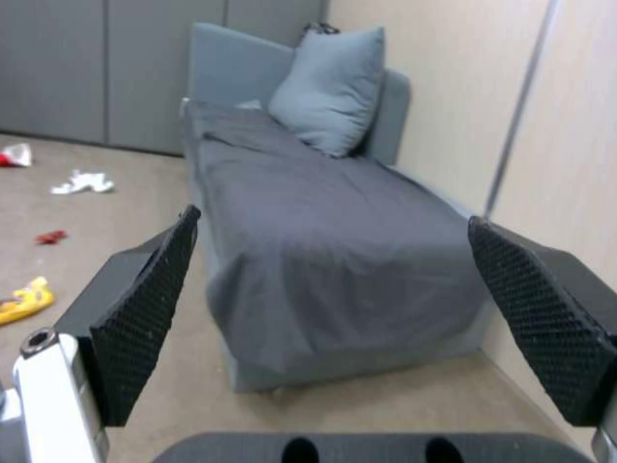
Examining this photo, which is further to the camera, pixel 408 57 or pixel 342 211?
pixel 408 57

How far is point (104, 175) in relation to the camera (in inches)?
50.86

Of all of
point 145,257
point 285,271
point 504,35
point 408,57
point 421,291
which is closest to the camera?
point 145,257

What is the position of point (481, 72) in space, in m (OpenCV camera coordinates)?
(0.537, -0.371, 0.981)

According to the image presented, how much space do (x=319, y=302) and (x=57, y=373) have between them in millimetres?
531

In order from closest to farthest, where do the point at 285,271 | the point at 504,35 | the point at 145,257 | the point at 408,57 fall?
the point at 145,257 < the point at 285,271 < the point at 504,35 < the point at 408,57

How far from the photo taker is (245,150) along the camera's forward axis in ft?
3.027

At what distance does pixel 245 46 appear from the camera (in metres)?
1.636

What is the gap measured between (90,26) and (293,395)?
1.637 metres

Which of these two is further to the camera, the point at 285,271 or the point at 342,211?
the point at 342,211

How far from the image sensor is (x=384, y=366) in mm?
790

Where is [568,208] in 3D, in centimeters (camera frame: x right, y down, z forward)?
(64.3, -4.3, 77.9)

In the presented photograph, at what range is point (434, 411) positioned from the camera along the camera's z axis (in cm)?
74.1

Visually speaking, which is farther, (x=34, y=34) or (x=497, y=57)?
(x=34, y=34)

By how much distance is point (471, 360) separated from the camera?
934 mm

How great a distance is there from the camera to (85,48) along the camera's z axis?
5.014ft

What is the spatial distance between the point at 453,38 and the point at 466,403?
2.841ft

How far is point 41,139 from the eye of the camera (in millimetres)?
1560

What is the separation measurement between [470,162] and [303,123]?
600 mm

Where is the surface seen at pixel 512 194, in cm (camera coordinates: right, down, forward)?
(57.9, -7.9, 89.6)

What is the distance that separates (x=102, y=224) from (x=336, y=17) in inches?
54.30

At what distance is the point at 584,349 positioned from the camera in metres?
0.072

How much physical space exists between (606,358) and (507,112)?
102.3cm
